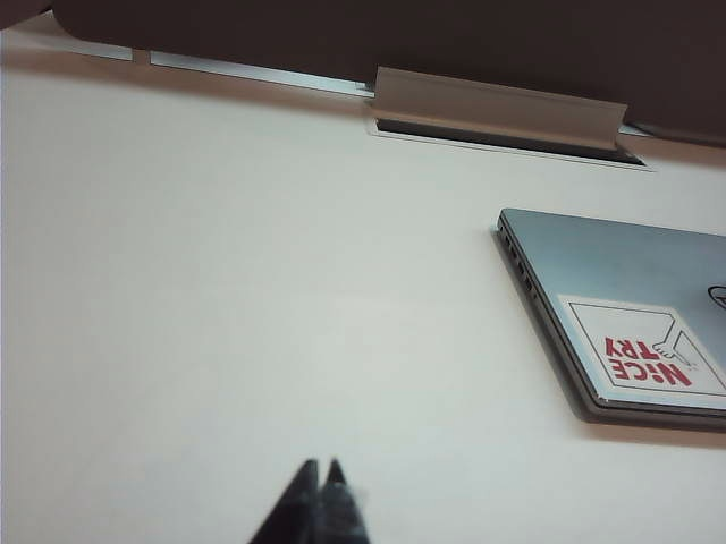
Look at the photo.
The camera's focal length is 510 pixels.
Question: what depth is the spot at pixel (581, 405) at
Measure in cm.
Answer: 30.9 cm

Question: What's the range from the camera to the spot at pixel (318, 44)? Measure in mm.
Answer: 699 mm

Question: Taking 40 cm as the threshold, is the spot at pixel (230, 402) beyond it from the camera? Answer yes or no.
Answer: No

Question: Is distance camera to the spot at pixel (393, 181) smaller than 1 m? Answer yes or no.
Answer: Yes

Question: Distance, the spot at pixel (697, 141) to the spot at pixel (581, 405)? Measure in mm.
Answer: 717 mm

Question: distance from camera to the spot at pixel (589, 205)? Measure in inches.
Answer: 22.1 in

